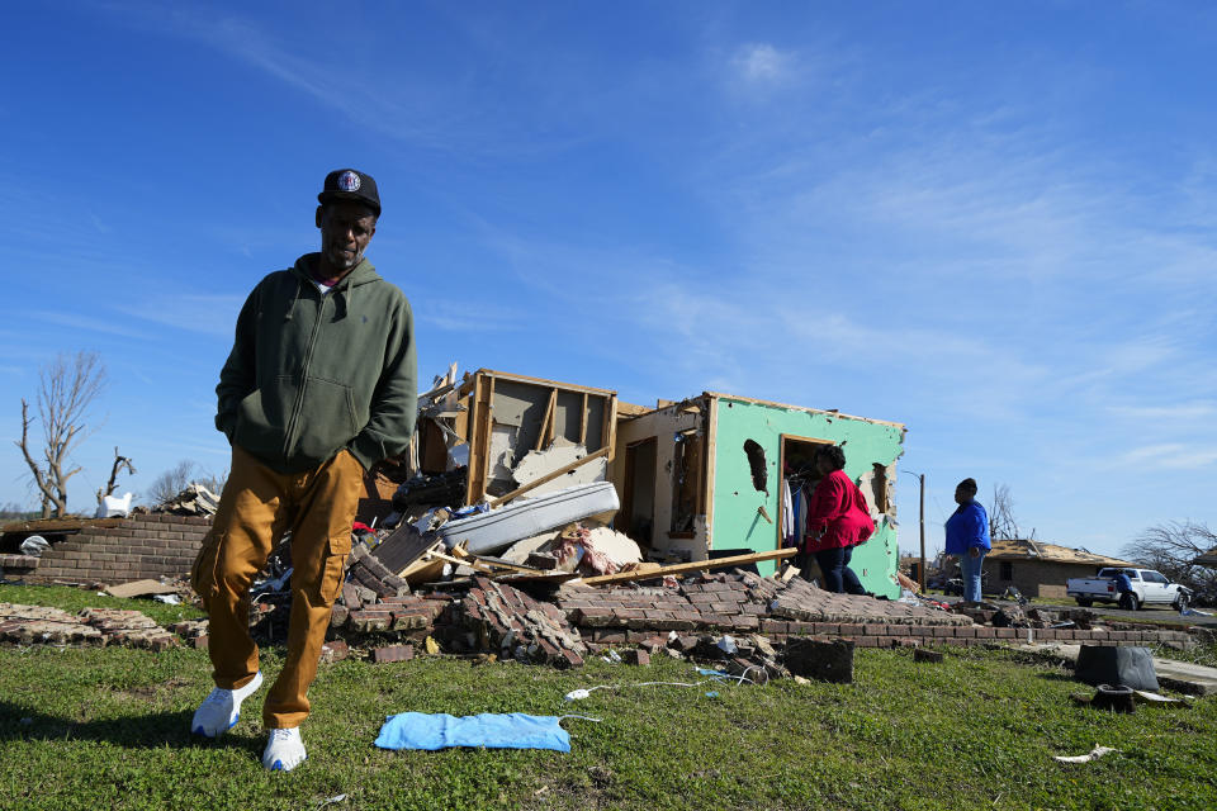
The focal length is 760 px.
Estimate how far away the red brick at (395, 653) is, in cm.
482.8
